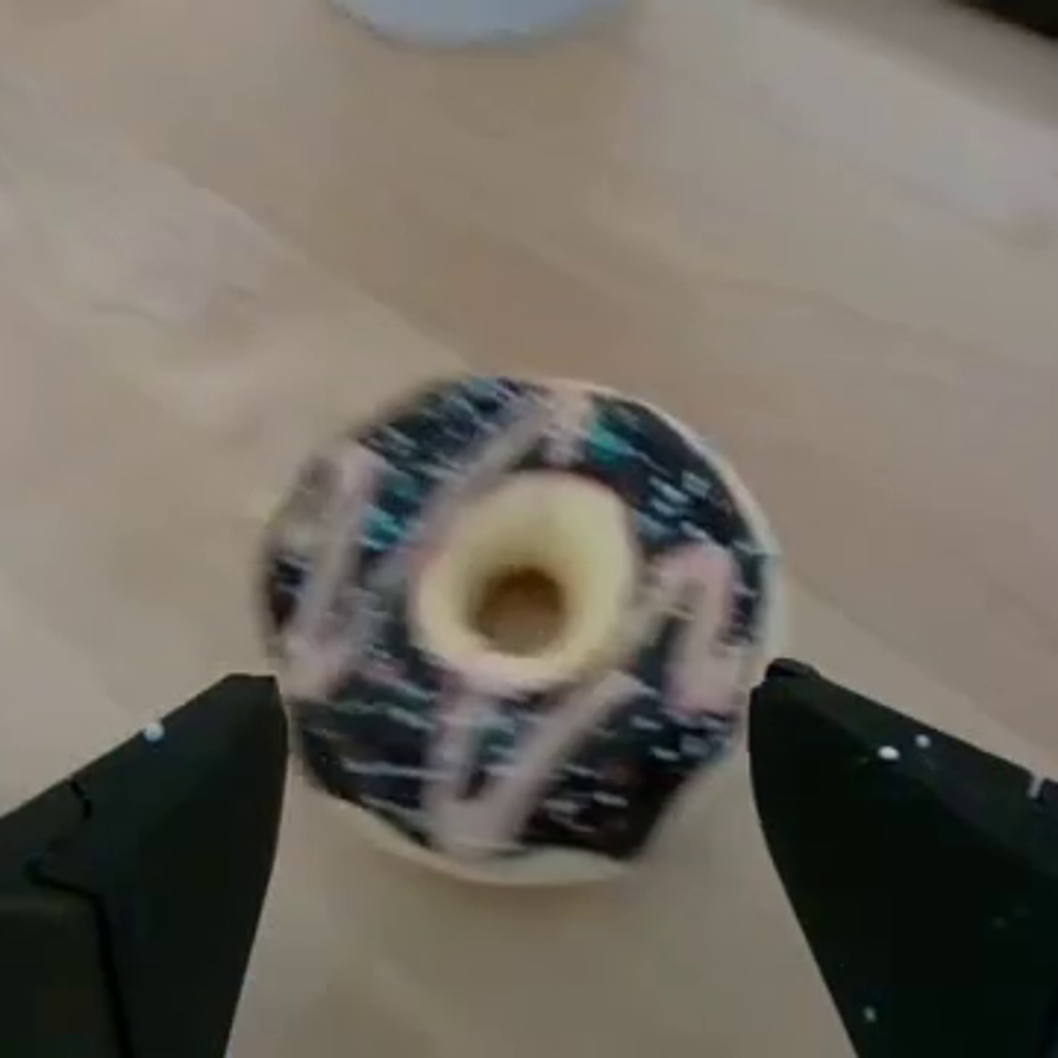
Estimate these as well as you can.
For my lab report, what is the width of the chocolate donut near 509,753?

A grasp on the chocolate donut near 509,753 requires a jaw opening of about 0.074 m.

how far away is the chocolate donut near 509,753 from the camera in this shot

Seen from the camera, the chocolate donut near 509,753 lies at a depth of 0.131 m.

